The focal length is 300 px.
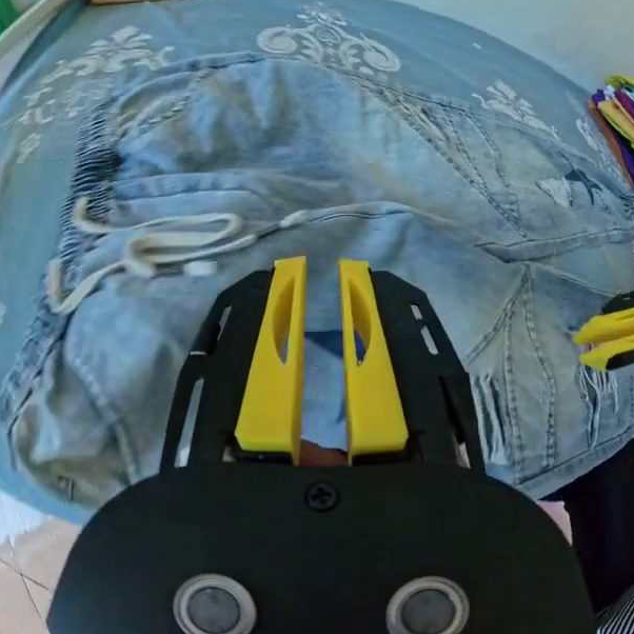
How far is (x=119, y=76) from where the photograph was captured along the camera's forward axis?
1.072 ft

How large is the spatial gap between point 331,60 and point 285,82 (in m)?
0.166

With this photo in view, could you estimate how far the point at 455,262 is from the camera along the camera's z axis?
0.301 m

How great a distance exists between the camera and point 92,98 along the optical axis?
1.017 feet

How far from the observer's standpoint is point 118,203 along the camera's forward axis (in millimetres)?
266

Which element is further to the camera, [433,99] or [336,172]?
[433,99]

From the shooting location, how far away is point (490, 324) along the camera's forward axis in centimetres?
32.4

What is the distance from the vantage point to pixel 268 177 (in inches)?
11.70

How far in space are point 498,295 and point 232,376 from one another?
1.172 ft

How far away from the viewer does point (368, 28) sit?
1.466 feet

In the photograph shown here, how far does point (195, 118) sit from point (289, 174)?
145 mm

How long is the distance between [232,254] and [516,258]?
0.389m

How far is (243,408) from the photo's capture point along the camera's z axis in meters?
0.073

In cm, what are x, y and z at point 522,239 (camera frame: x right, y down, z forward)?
(32.1, -11.0, 38.2)

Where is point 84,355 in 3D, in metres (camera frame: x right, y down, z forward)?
(-0.200, 0.040, 0.211)

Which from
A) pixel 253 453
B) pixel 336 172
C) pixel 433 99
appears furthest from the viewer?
pixel 433 99

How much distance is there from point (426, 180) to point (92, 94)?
1.853 ft

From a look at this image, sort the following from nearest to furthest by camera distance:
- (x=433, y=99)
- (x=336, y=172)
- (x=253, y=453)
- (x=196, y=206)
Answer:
(x=253, y=453) → (x=196, y=206) → (x=336, y=172) → (x=433, y=99)

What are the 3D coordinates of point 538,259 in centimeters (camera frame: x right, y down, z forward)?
(34.8, -7.8, 38.1)

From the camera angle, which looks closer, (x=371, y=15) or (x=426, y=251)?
(x=426, y=251)

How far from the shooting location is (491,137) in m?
0.426

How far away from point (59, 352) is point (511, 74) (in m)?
1.078
